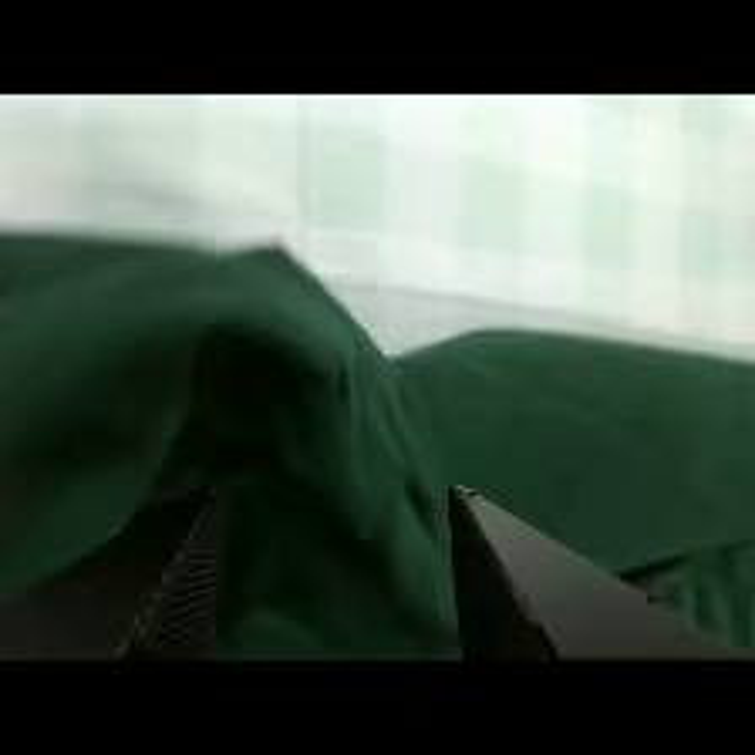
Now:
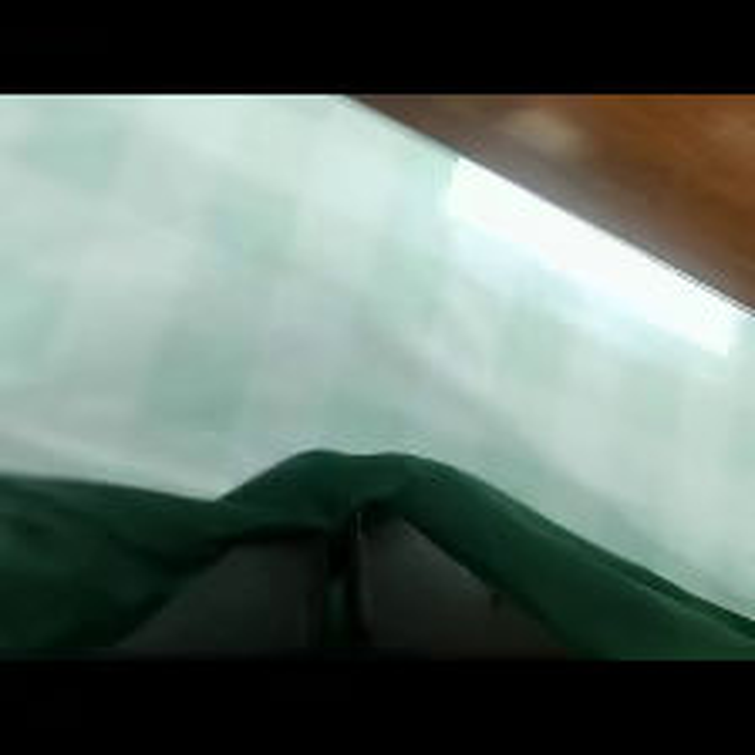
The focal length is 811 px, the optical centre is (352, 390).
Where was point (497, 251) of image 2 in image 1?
out of view
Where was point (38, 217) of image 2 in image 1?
out of view
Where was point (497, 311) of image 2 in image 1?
out of view
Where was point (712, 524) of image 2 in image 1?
[581, 181]
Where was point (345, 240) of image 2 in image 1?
out of view
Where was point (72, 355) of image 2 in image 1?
out of view
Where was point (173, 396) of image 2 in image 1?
out of view
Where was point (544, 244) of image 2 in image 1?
out of view
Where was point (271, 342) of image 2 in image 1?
out of view
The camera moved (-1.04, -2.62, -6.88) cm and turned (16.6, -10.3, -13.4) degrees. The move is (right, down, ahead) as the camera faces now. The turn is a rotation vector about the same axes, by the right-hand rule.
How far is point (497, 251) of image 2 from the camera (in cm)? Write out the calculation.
Match in image 1: out of view, so can't triangulate
Depth by eye ≈ 39.0 cm
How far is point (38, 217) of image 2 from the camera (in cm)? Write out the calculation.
Match in image 1: out of view, so can't triangulate
Depth by eye ≈ 30.7 cm
